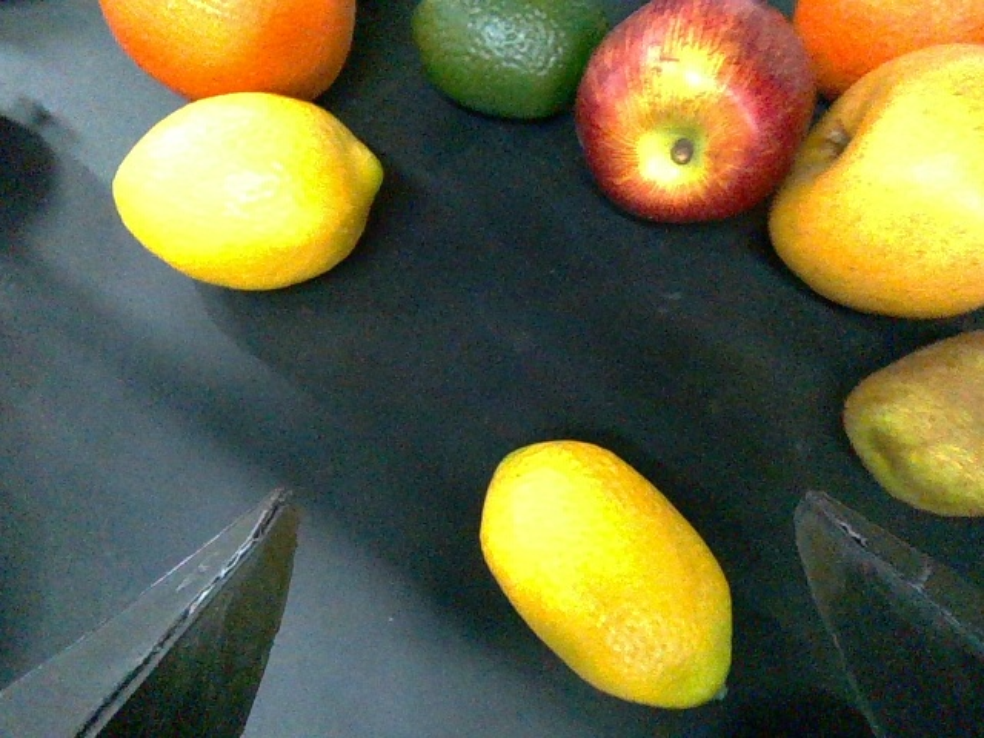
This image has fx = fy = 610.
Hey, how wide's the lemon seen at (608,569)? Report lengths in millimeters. Approximately 51 millimeters.
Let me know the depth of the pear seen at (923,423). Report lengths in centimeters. Approximately 18 centimeters.
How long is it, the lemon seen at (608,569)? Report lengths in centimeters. Approximately 9 centimeters.
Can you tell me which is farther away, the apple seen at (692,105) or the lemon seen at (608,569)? The apple.
